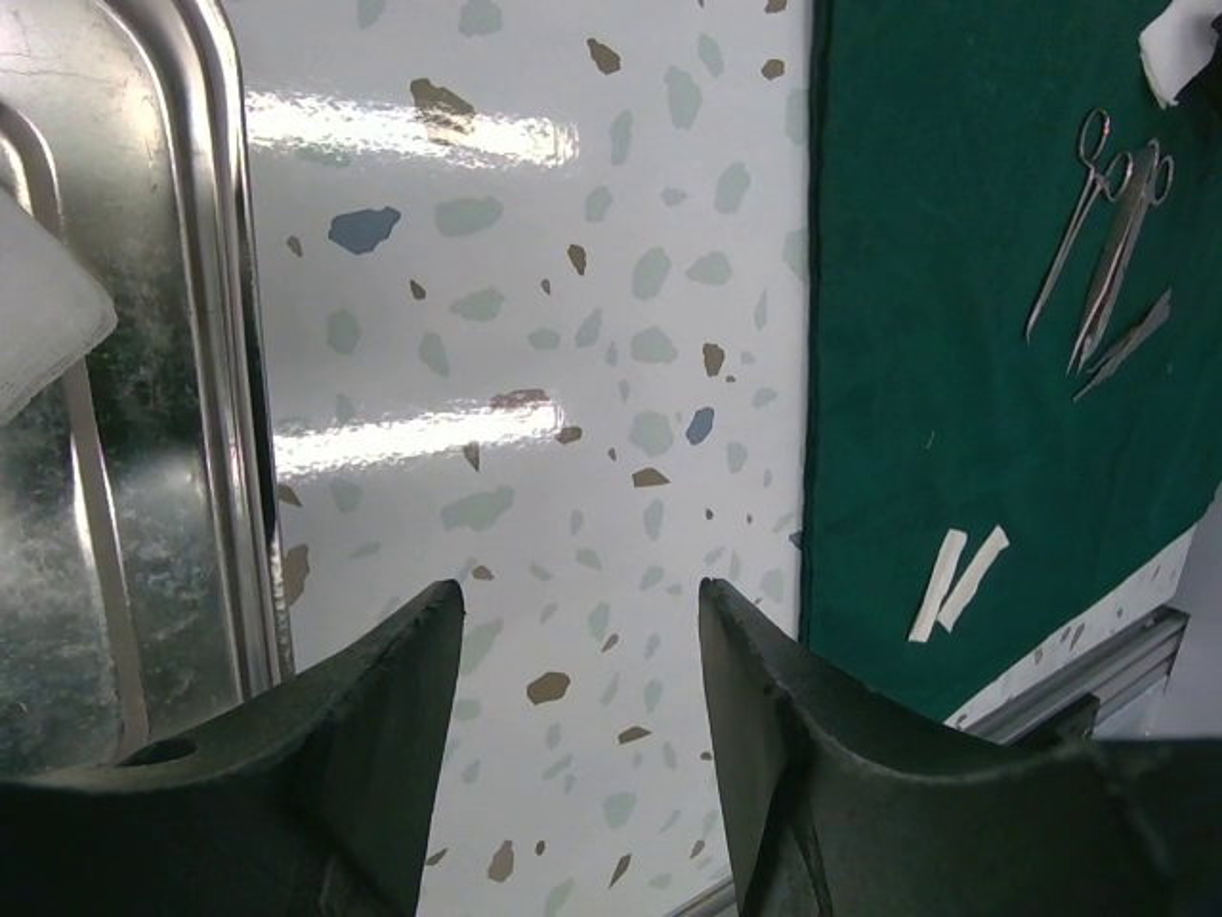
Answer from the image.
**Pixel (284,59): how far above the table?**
0 millimeters

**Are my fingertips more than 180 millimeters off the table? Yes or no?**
no

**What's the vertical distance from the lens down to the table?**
212 millimeters

